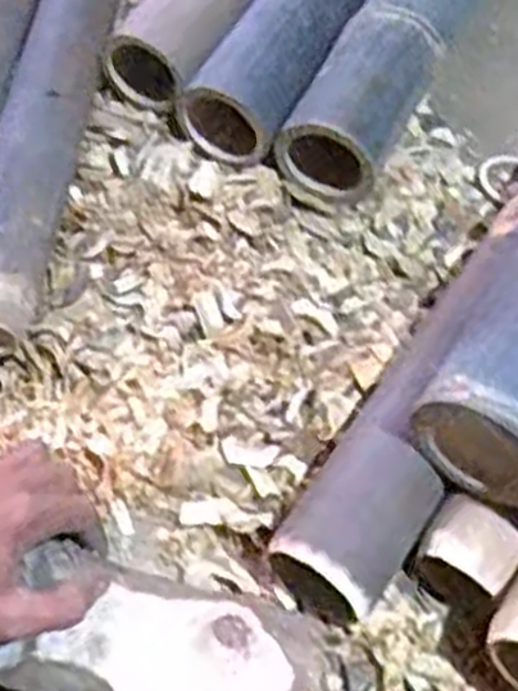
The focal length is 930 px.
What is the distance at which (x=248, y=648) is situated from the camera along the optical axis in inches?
18.90

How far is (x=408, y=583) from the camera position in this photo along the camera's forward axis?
0.543 m

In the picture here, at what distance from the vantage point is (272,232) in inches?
24.40

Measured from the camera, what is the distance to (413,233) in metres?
0.646

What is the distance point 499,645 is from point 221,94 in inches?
14.33

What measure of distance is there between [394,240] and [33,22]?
0.301 m

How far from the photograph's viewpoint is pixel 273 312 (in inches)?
23.11

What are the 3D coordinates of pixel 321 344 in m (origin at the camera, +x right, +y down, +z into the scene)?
(0.038, -0.002, 0.587)

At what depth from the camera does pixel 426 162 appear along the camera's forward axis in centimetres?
66.8

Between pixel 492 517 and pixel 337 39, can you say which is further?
pixel 337 39

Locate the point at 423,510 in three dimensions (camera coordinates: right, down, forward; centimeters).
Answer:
(8.7, 8.6, 52.4)

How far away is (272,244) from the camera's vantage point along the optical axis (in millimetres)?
619

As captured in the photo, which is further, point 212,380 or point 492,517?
point 212,380

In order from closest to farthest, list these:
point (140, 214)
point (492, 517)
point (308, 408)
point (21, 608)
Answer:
1. point (21, 608)
2. point (492, 517)
3. point (308, 408)
4. point (140, 214)

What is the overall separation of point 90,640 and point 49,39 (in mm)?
399

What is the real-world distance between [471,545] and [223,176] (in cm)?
28.7

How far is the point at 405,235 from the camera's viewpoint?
644 millimetres

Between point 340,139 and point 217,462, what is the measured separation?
0.220 meters

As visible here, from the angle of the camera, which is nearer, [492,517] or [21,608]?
[21,608]

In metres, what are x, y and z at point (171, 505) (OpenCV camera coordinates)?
(-0.052, 0.092, 0.557)

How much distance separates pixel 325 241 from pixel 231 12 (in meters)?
0.180

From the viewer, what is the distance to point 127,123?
0.661 meters

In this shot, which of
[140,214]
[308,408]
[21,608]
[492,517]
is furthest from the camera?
[140,214]
